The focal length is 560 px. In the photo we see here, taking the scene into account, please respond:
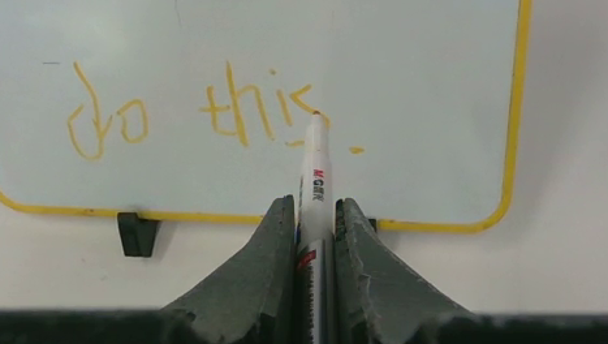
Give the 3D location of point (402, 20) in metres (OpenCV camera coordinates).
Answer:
(0.053, -0.081, 0.295)

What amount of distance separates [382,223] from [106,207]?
0.187 metres

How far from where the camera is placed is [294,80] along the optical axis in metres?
0.329

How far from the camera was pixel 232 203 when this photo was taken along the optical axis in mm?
372

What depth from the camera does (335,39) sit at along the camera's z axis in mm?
312

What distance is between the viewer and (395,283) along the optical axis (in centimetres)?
9.0

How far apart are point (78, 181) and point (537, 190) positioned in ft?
1.030

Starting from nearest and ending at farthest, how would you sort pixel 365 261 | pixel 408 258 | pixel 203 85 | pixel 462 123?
pixel 365 261
pixel 462 123
pixel 203 85
pixel 408 258

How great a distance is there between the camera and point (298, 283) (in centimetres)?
11.0

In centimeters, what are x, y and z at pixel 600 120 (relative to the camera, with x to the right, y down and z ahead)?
(22.1, -3.8, 40.8)

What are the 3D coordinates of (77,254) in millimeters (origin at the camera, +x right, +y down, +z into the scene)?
(-158, 57, 400)

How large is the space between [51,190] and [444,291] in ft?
0.891

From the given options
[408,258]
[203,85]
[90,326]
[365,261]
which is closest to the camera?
[90,326]

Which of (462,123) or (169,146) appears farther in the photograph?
(169,146)

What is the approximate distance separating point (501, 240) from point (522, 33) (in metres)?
0.146

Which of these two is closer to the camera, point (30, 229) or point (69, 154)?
point (69, 154)

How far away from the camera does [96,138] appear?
1.217ft

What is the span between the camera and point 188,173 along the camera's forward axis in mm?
371

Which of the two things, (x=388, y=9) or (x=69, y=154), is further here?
(x=69, y=154)

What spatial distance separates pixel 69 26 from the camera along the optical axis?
1.128 feet

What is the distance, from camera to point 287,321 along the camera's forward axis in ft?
0.317

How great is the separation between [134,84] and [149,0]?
54mm

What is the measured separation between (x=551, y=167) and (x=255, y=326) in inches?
14.60
